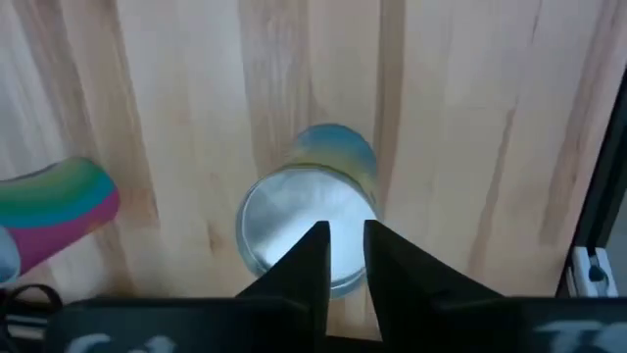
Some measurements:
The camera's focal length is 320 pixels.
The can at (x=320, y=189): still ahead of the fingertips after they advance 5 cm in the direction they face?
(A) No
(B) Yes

A

